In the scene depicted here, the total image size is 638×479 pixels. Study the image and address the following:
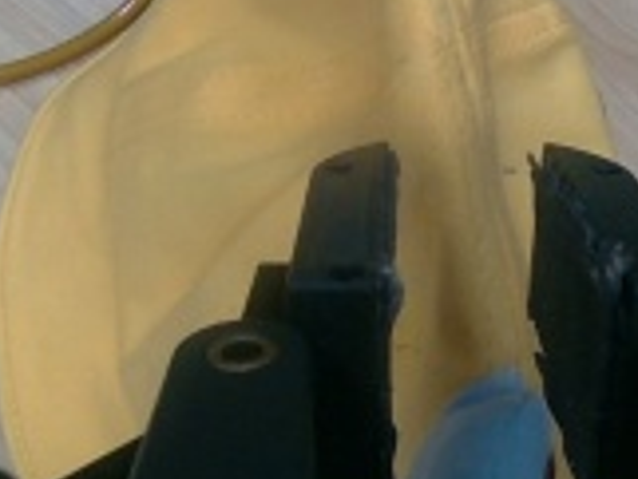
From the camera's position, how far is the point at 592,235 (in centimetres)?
8.2

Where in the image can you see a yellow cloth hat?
(219, 148)

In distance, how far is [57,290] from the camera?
0.755ft

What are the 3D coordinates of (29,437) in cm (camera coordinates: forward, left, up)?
(22.2, 7.1, -4.9)

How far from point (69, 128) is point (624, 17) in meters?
0.197

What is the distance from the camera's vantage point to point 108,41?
266 millimetres

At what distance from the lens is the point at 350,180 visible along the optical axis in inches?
3.71

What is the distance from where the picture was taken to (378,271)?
0.077m

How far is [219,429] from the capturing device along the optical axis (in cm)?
6.3

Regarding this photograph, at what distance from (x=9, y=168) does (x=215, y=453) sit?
207mm

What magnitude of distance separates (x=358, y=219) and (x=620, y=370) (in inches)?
1.11

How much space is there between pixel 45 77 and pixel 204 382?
0.213m

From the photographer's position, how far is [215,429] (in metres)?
0.063

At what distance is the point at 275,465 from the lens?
6.0cm

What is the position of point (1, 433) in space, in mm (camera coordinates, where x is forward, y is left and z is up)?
(228, 80, -49)
